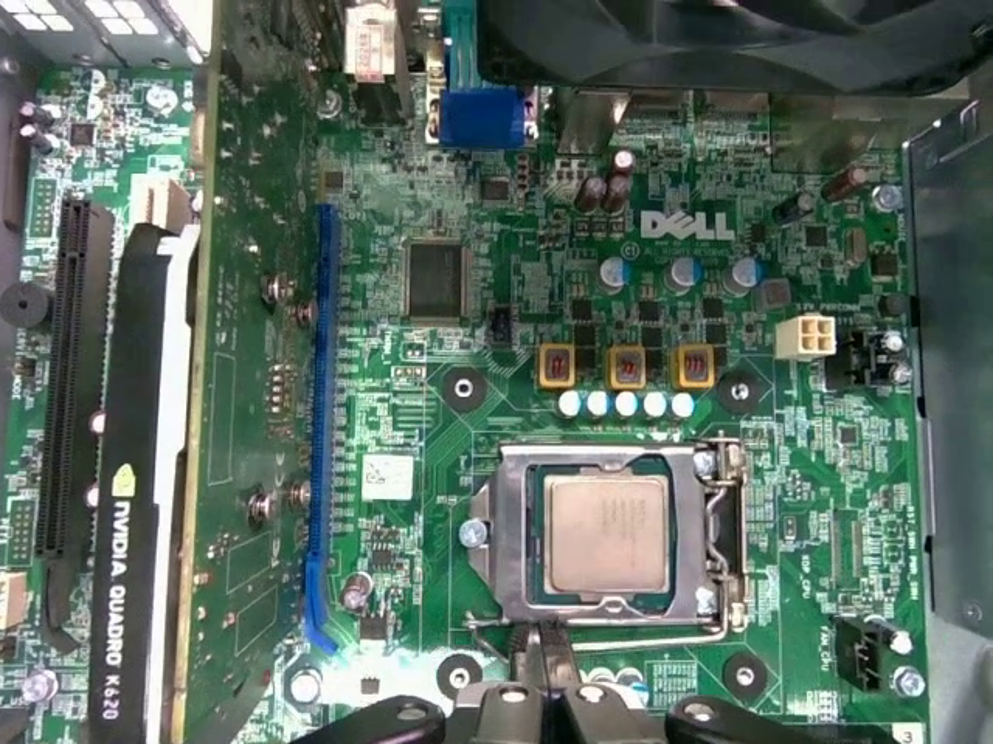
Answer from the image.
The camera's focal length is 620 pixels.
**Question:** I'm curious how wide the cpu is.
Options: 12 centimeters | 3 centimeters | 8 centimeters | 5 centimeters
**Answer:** 3 centimeters

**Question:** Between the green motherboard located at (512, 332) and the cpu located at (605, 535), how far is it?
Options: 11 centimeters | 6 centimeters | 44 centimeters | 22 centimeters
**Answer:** 6 centimeters

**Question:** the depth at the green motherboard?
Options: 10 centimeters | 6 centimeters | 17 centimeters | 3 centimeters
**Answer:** 17 centimeters

